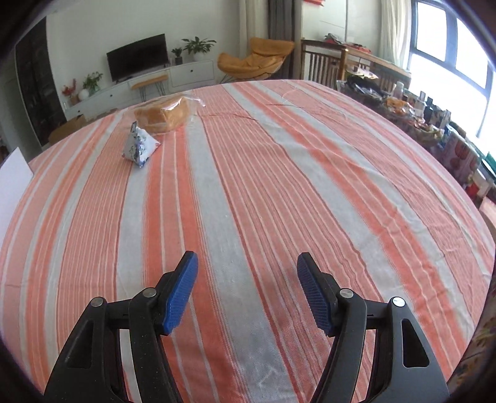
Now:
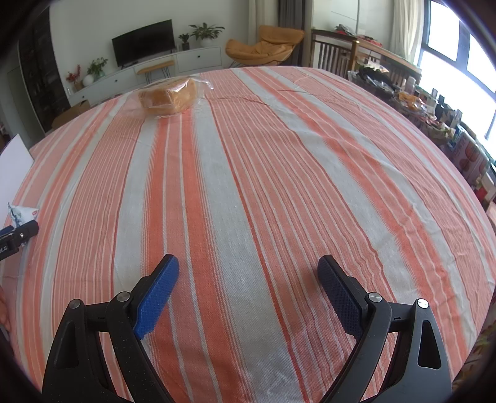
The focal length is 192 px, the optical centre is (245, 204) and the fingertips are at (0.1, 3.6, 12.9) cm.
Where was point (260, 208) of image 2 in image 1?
[248, 216]
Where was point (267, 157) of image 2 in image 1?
[255, 170]
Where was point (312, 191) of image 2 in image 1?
[296, 200]
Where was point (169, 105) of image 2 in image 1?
[164, 123]
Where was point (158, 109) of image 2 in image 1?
[153, 127]
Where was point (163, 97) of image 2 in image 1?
[158, 116]
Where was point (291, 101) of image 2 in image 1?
[279, 115]
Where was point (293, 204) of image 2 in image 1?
[279, 212]
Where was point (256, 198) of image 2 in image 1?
[244, 208]
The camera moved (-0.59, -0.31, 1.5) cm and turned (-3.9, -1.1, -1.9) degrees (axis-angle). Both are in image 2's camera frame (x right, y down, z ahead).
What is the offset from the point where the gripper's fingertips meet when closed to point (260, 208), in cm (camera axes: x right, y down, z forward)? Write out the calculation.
Match in image 1: (248, 216)
Lens distortion: small
With the camera's turn undone = (248, 216) rotated by (3.9, 1.1, 1.9) degrees = (251, 203)
Disparity in x = 251 - 260 = -9 px, too small to triangulate
Depth ≈ 14.4 cm
Right of the camera = (x - centre x) × depth / focal length = (260 - 245) × 14.4 / 192 = 1.1 cm
Down from the camera = (y - centre y) × depth / focal length = (208 - 204) × 14.4 / 192 = 0.3 cm
Offset = (right, down, depth) - fingertips = (1.1, 0.3, 14.4) - (0.1, 3.6, 12.9) = (1.0, -3.3, 1.5) cm
Is that point where the fingertips would close? no
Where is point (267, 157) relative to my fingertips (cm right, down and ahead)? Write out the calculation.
Match in image 1: (255, 170)
Lens distortion: small
With the camera's turn undone = (255, 170) rotated by (3.9, 1.1, 1.9) degrees = (260, 157)
Disparity in x = 260 - 267 = -7 px, too small to triangulate
Depth ≈ 18.0 cm
Right of the camera ≈ 2.2 cm
Down from the camera ≈ -4.5 cm
Offset = (right, down, depth) - fingertips = (2.2, -4.5, 18.0) - (0.1, 3.6, 12.9) = (2.1, -8.1, 5.1) cm
Is that point where the fingertips would close? no
